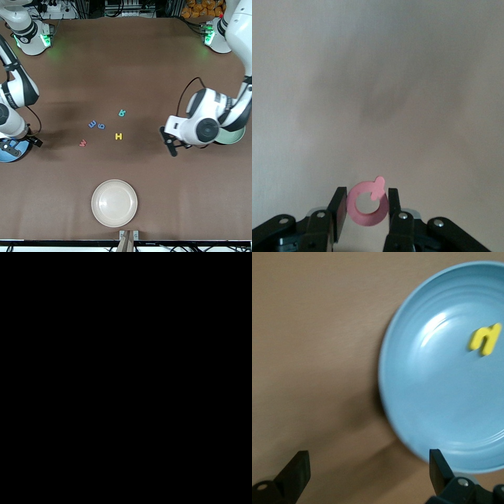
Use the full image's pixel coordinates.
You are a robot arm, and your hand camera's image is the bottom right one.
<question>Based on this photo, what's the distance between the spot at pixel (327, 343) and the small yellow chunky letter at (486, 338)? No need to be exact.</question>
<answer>0.16m</answer>
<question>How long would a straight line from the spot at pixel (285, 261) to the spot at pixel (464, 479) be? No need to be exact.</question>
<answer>0.22m</answer>
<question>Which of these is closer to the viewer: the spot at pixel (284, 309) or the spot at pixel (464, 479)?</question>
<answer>the spot at pixel (464, 479)</answer>
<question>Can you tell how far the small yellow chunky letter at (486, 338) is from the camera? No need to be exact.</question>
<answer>0.20m</answer>
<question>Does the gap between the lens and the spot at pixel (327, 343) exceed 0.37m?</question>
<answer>no</answer>
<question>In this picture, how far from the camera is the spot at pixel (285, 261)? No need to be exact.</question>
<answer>0.18m</answer>
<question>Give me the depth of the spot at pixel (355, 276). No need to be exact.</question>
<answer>0.19m</answer>
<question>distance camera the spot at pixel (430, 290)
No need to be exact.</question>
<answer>0.18m</answer>
